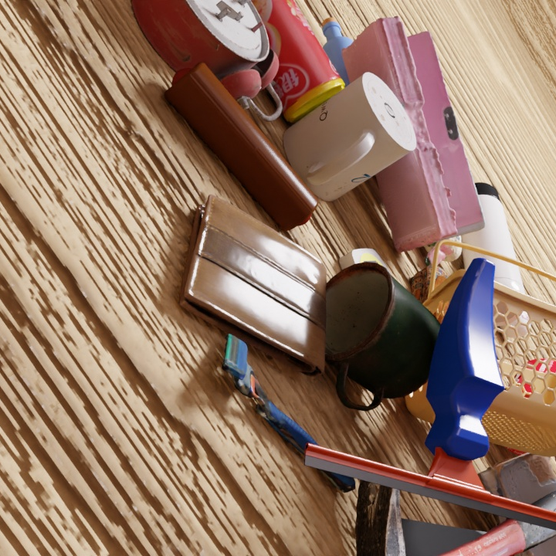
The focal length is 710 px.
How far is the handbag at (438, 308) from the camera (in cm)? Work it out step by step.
Edges: (445, 277), (417, 417)
True span ≈ 14.6 cm
Apparent span = √((445 − 417)² + (417 − 277)²) = 143 px
Distance = focal length × true span / apparent span = 710 × 14.6 / 143 = 72.5 cm
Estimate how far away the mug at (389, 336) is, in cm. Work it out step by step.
Edges: (368, 261), (368, 410)
True span ≈ 11.6 cm
Apparent span = 410 − 261 = 149 px
Distance = focal length × true span / apparent span = 710 × 11.6 / 149 = 55.3 cm
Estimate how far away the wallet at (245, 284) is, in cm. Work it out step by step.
Edges: (209, 196), (319, 371)
True span ≈ 14.8 cm
Apparent span = √((319 − 209)² + (371 − 196)²) = 207 px
Distance = focal length × true span / apparent span = 710 × 14.8 / 207 = 50.8 cm
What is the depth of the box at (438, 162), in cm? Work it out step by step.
Edges: (378, 19), (441, 238)
True span ≈ 24.4 cm
Apparent span = √((441 − 378)² + (238 − 19)²) = 228 px
Distance = focal length × true span / apparent span = 710 × 24.4 / 228 = 76.0 cm
